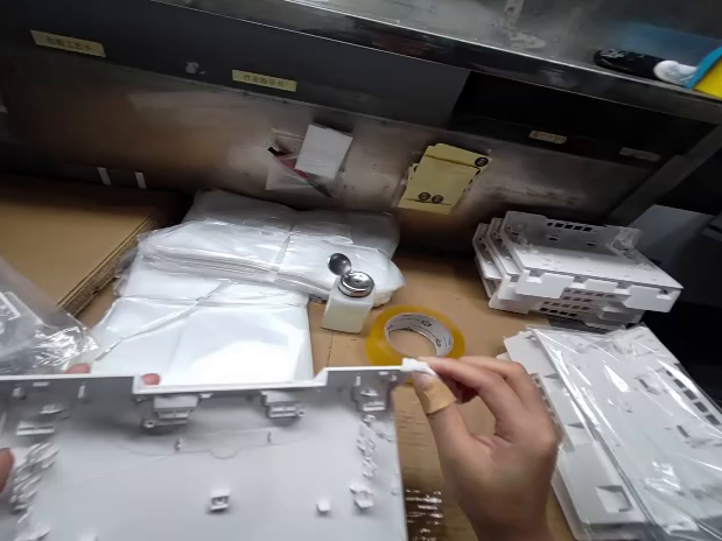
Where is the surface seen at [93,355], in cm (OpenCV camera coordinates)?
(-26.2, 10.9, 36.8)

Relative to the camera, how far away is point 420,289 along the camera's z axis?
584mm

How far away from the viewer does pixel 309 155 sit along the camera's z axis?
1.632 feet

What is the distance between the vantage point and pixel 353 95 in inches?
21.85

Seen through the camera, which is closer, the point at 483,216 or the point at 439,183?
the point at 439,183

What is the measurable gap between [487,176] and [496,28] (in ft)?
0.772

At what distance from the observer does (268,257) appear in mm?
471

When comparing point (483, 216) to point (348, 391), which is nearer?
point (348, 391)

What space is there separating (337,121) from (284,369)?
42.0 cm

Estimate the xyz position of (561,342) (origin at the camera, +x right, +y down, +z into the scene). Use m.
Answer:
(0.237, 0.112, 0.434)

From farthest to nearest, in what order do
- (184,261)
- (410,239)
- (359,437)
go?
1. (410,239)
2. (184,261)
3. (359,437)

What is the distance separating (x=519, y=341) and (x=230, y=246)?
0.397 metres

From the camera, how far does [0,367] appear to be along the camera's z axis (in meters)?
0.291

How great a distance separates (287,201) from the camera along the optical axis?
60.2 cm

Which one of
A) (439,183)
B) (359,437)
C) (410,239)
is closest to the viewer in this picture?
(359,437)

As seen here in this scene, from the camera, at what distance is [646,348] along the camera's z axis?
45.4 cm

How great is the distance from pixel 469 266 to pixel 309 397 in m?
0.449

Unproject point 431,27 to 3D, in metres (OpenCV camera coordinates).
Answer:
(0.078, -0.358, 0.385)

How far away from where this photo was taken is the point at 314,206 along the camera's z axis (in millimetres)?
630

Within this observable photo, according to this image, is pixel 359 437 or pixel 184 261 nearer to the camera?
pixel 359 437

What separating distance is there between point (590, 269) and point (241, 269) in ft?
1.553

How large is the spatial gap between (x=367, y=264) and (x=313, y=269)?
0.083 m

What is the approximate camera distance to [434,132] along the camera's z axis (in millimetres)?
490
